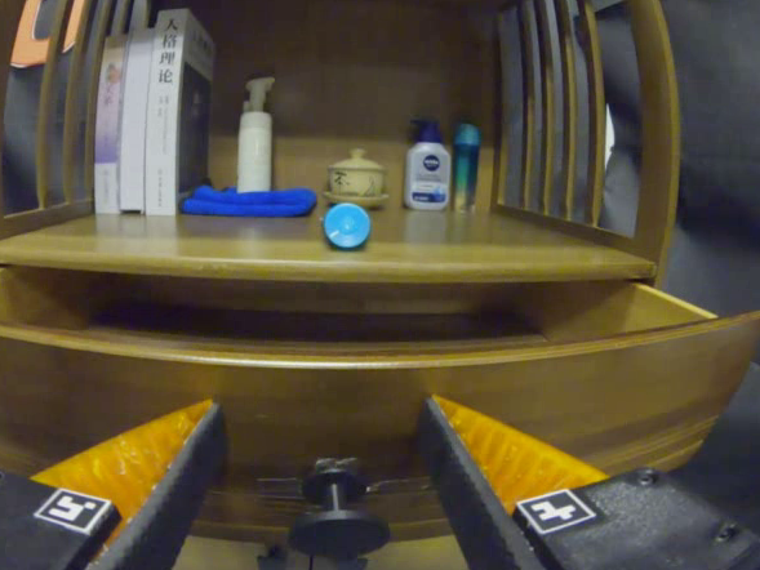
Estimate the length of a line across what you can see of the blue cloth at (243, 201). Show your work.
Real size ≈ 14.6 cm
Endpoints: (186, 200), (315, 203)
Apparent size = √((315 − 186)² + (203 − 200)²) = 129 px
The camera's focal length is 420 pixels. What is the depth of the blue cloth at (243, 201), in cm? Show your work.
Distance = focal length × real size / apparent size = 420 × 14.6 / 129 = 47.5 cm
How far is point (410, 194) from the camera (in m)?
0.57
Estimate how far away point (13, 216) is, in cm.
28.7
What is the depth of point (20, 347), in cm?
13.5
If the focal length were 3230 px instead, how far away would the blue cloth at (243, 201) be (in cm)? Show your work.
Distance = focal length × real size / apparent size = 3230 × 14.6 / 129 = 365.6 cm
